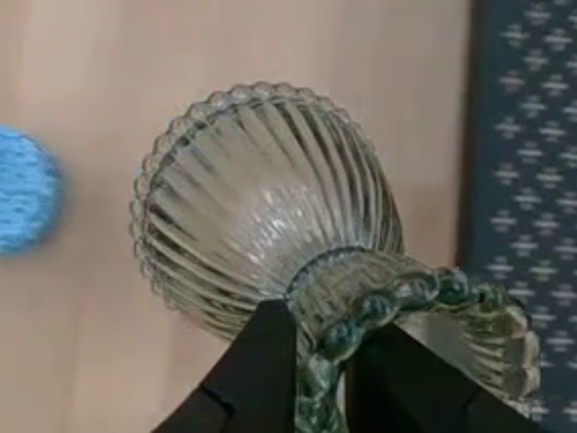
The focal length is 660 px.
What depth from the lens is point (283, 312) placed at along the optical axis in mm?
101

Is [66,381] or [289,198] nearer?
[289,198]

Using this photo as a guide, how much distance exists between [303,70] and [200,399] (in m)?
0.303

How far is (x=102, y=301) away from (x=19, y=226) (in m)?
0.064

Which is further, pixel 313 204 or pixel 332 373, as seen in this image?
pixel 313 204

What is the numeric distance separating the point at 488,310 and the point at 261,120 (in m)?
0.070

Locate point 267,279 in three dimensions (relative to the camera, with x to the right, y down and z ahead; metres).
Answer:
(-0.005, 0.014, 0.144)

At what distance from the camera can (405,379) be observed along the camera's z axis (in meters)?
0.079

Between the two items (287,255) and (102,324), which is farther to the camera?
(102,324)

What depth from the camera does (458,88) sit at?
367 millimetres

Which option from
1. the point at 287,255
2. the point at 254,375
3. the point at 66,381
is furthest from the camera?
the point at 66,381

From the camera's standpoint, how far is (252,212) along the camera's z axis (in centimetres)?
14.7

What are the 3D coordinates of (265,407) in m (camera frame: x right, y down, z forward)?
(-0.003, 0.020, 0.070)

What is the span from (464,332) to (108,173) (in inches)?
10.31

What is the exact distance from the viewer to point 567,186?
9.15 inches

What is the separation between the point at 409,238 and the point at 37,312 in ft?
0.658

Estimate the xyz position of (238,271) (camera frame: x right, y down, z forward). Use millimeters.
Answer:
(-11, 12, 147)

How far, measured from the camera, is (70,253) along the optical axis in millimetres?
339

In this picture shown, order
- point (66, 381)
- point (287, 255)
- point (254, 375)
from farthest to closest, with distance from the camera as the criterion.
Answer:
point (66, 381) > point (287, 255) > point (254, 375)

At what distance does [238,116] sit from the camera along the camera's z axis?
155mm

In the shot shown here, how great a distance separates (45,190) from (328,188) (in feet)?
0.644

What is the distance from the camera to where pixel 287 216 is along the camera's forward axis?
0.474ft

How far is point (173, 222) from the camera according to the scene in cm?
15.7
